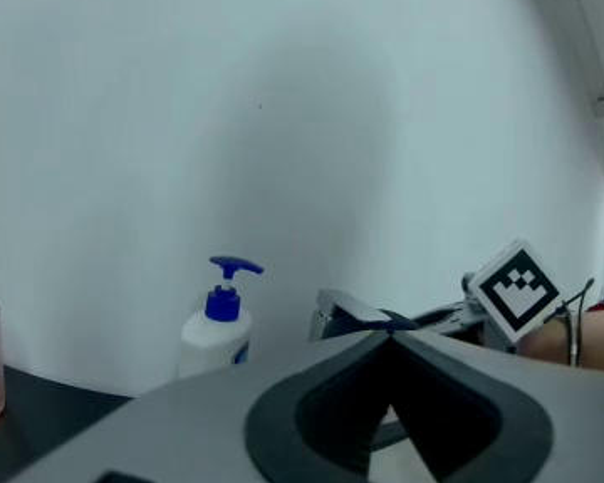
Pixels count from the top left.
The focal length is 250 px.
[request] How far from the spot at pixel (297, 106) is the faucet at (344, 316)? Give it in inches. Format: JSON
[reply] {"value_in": 10.8}
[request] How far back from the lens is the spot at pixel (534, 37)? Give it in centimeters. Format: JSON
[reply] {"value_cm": 59.6}
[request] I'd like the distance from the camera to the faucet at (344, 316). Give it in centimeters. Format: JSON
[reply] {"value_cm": 27.3}
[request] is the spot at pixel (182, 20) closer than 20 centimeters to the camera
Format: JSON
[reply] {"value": false}
